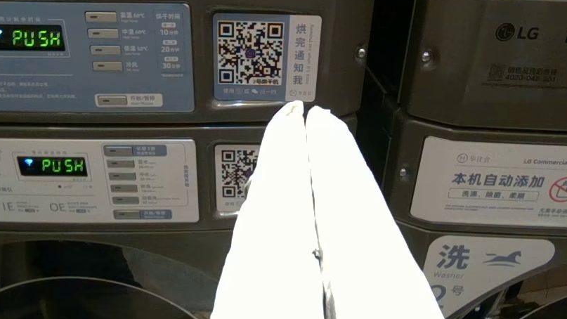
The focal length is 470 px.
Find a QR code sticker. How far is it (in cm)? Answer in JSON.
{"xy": [251, 40], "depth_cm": 43.3}
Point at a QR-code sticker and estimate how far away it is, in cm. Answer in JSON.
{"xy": [235, 156], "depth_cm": 49.1}
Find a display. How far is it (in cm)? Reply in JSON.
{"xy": [10, 36], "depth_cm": 41.6}
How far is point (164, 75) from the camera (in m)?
0.437
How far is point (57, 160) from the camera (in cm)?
47.9
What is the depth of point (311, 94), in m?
0.463
